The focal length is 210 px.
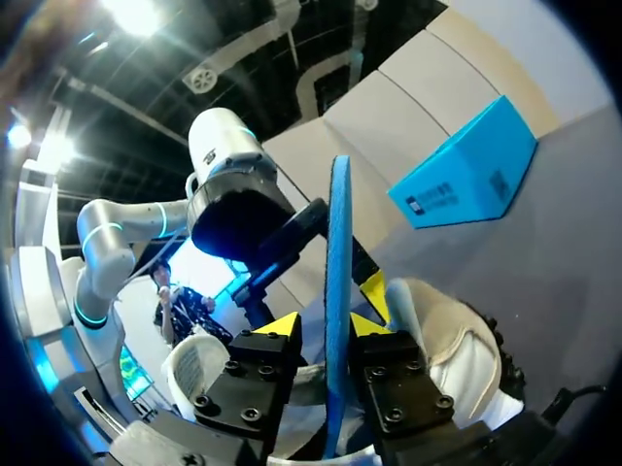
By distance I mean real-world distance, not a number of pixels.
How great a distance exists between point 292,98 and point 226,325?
5.152m

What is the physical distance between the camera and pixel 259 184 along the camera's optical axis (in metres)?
0.143

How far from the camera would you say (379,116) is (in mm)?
1640

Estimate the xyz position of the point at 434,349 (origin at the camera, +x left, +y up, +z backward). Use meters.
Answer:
(-0.048, -0.048, -0.070)

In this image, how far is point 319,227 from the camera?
0.165m

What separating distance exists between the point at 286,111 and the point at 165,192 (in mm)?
3802

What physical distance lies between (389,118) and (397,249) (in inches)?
64.04

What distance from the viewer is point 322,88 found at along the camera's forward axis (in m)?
4.367

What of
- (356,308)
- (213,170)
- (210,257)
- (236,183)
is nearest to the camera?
(236,183)

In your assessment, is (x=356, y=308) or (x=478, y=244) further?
(x=356, y=308)

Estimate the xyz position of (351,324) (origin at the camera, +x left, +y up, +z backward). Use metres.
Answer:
(-0.014, -0.046, -0.101)

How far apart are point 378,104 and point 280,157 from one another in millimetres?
1078

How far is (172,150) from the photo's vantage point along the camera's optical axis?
3408 mm

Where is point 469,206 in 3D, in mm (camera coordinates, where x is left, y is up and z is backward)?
(-258, 58, -294)

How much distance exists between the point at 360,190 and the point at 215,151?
160.2 centimetres

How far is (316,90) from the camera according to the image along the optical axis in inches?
171.27

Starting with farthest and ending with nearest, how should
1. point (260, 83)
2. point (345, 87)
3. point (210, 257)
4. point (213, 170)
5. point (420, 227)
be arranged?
1. point (345, 87)
2. point (260, 83)
3. point (210, 257)
4. point (420, 227)
5. point (213, 170)

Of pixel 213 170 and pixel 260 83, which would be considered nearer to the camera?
pixel 213 170

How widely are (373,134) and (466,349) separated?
1985 millimetres

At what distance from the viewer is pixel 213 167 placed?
180 millimetres

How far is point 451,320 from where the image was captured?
7.4 cm

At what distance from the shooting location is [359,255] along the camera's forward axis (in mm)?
145

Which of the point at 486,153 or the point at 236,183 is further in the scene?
the point at 486,153
